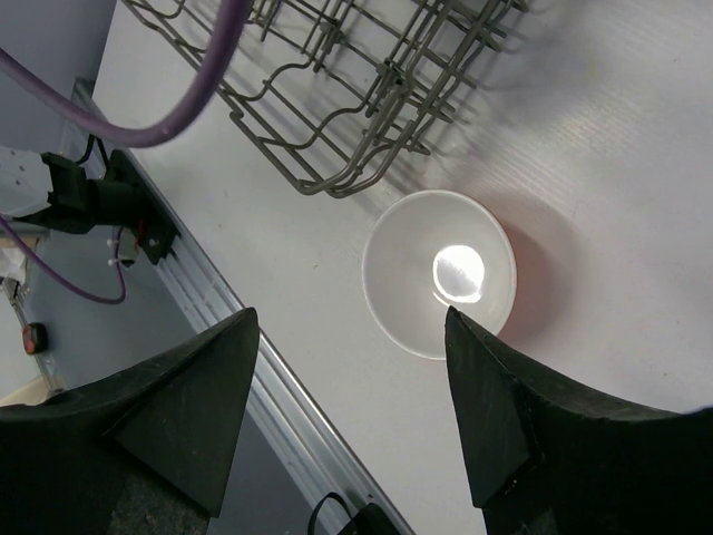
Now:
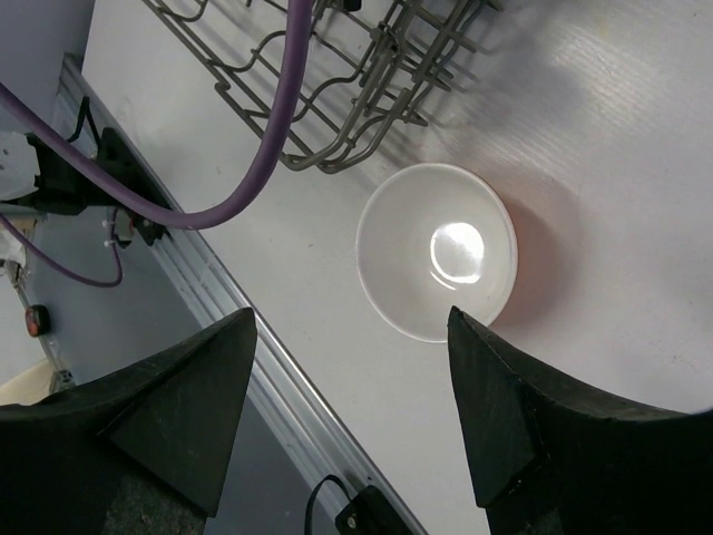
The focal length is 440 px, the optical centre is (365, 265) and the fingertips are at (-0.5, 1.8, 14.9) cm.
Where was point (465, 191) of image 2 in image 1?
[466, 216]
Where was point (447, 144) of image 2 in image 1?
[448, 172]
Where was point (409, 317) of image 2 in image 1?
[412, 334]
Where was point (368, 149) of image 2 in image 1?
[375, 176]
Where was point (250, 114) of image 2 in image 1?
[263, 141]
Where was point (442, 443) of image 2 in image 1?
[443, 459]
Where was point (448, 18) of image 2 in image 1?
[451, 57]
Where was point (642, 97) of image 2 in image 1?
[629, 132]
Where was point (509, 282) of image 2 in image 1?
[508, 302]
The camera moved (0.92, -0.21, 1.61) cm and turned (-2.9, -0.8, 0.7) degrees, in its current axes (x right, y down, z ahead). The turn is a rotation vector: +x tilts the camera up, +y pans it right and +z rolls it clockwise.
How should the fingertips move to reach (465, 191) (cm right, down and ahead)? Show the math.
In image 1: (466, 216)
Lens distortion: small
Without the rotation = (466, 216) rotated by (2.9, 0.8, -0.7) degrees = (472, 192)
Shift in x = 472 - 465 = 7 px, too small to triangulate
Depth by eye: about 29.4 cm
Right of the camera = (x - centre x) * depth / focal length = (465 - 365) * 29.4 / 440 = 6.7 cm
Down from the camera = (y - centre y) * depth / focal length = (191 - 265) * 29.4 / 440 = -4.9 cm
Offset = (right, down, depth) - fingertips = (6.7, -4.9, 29.4) - (-0.5, 1.8, 14.9) = (7.2, -6.7, 14.5) cm
Between the fingers? no
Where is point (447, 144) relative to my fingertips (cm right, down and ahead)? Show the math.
In image 1: (448, 172)
Lens distortion: small
Without the rotation = (448, 172) rotated by (2.9, 0.8, -0.7) degrees = (454, 147)
Shift in x = 454 - 447 = 7 px, too small to triangulate
Depth by eye: about 32.8 cm
Right of the camera = (x - centre x) * depth / focal length = (447 - 365) * 32.8 / 440 = 6.1 cm
Down from the camera = (y - centre y) * depth / focal length = (144 - 265) * 32.8 / 440 = -9.0 cm
Offset = (right, down, depth) - fingertips = (6.1, -9.0, 32.8) - (-0.5, 1.8, 14.9) = (6.6, -10.8, 17.9) cm
Between the fingers? no
